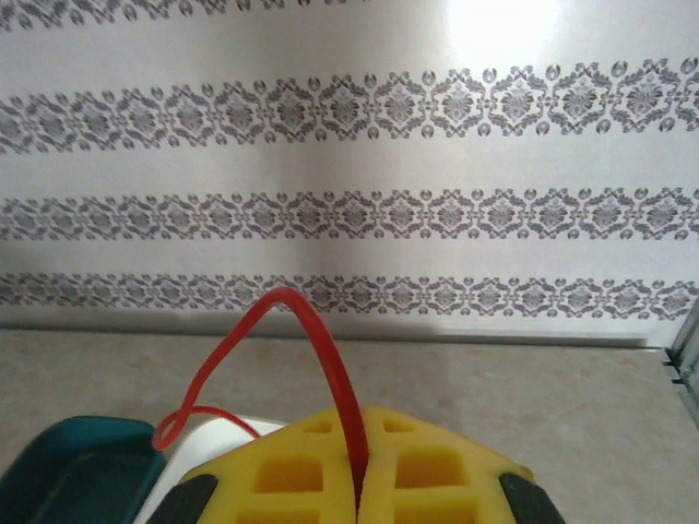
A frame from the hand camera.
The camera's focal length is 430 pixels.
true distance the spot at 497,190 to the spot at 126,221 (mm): 490
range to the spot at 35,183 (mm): 569
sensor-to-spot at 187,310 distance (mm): 685
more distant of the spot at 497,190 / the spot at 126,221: spot at 126,221
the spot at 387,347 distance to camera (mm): 632
